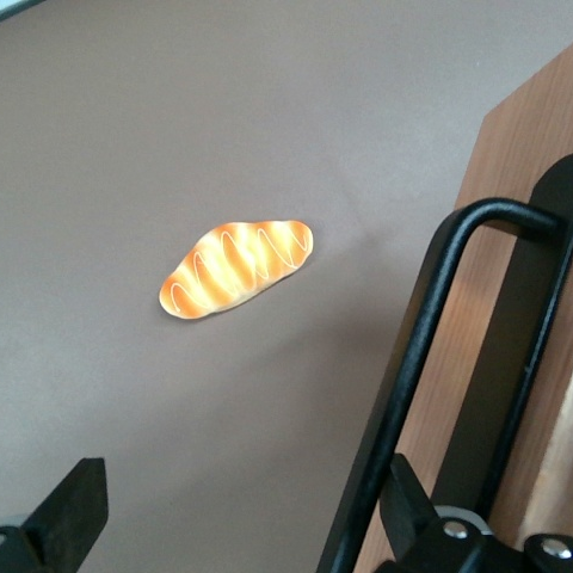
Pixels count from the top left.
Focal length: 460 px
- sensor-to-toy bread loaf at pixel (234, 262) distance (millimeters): 362
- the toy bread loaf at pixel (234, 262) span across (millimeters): 62
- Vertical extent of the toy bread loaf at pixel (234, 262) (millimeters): 33
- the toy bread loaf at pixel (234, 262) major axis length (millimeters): 131
